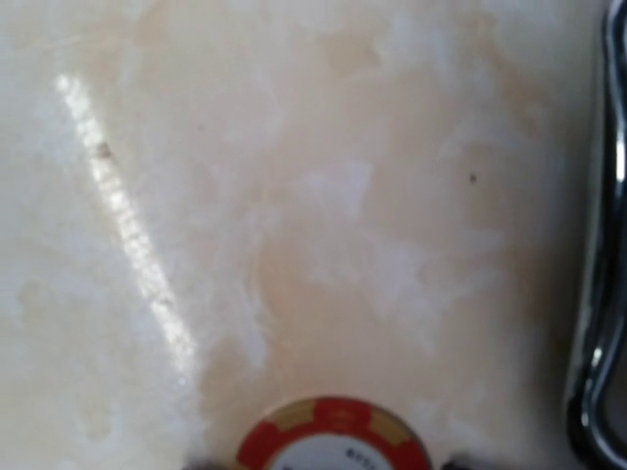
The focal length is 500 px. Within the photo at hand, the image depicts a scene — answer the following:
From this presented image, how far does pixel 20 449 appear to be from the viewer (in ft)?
0.32

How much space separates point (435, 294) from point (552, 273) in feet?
0.08

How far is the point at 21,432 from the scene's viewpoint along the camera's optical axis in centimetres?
9.9

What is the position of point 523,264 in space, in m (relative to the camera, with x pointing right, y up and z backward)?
(0.041, -0.006, -0.091)

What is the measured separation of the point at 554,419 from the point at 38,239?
11.2 centimetres

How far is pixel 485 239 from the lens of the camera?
9.1 cm

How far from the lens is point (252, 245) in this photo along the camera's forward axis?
93mm

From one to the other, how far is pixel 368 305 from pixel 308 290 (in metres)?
0.01

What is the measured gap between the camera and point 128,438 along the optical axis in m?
0.10

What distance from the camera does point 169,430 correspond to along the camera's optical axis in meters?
0.10

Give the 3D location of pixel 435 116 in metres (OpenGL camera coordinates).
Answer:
(0.024, 0.022, -0.090)

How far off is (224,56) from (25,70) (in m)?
0.04

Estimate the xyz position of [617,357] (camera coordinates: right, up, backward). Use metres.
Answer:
(0.057, -0.023, -0.082)

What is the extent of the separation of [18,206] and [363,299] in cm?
7.3

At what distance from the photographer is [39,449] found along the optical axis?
0.323 feet

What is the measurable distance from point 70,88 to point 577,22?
10.3 cm

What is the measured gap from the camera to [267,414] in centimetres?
9.5

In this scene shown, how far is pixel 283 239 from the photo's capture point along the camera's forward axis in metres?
0.09
